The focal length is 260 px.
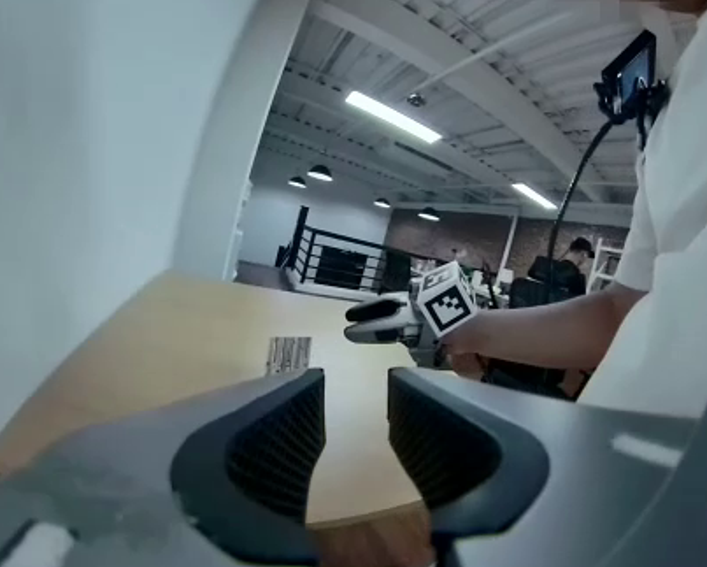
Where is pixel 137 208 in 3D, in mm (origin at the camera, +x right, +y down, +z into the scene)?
(-573, -177, 561)

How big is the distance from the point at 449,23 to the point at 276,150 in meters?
3.025

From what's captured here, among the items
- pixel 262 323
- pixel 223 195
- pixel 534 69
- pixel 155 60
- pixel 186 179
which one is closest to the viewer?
pixel 155 60

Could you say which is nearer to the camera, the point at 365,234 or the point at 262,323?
the point at 262,323

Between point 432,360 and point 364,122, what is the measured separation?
3.816m

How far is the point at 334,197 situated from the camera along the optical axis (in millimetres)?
4107

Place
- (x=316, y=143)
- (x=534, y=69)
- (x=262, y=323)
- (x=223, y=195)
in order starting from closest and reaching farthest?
(x=262, y=323)
(x=223, y=195)
(x=534, y=69)
(x=316, y=143)

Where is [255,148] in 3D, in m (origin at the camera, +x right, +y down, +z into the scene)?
(-0.521, -0.697, 1.215)

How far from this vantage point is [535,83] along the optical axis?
5.945ft

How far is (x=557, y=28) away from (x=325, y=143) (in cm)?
335.4

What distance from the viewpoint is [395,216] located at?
4.459m

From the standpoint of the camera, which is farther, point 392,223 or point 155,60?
point 392,223

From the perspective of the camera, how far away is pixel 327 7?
1.227 m

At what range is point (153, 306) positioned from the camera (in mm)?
659

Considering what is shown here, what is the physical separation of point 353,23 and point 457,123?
2.093m

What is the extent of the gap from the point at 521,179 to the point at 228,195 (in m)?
4.435

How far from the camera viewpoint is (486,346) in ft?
1.304

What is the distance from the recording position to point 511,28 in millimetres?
1313

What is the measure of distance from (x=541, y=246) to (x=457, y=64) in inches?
133.27

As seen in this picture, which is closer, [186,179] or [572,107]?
[186,179]

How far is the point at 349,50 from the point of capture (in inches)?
79.41

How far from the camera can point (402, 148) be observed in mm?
3750

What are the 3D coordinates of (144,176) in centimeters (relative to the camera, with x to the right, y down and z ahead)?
(-55.5, -26.1, 54.7)
